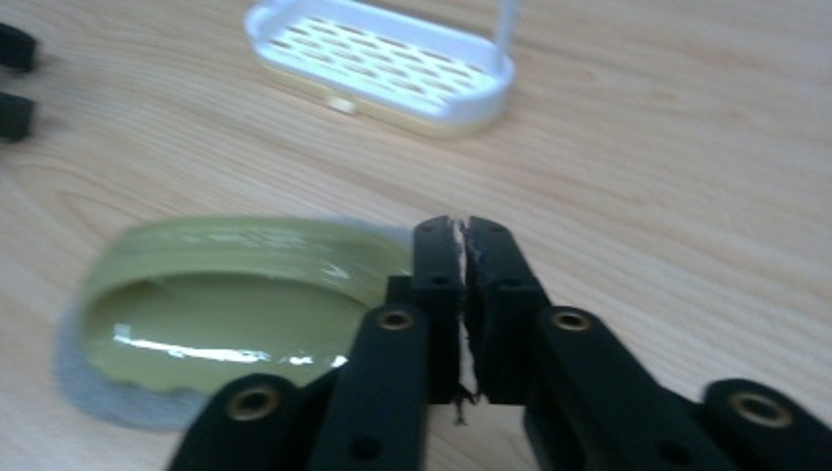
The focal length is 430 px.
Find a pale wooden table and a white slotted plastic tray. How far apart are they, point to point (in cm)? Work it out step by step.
Pale wooden table: at (687, 177), depth ≈ 21.7 cm
White slotted plastic tray: at (383, 63), depth ≈ 25.4 cm
Gap across the image ≈ 17.5 cm
Depth gap = 25.4 - 21.7 = 3.7 cm
Straight-line distance = √(gap across the image² + depth gap²) = √(17.5² + 3.7²) = 17.9 cm
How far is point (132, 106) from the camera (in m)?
0.252
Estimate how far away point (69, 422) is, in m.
0.147
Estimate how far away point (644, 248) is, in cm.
19.2
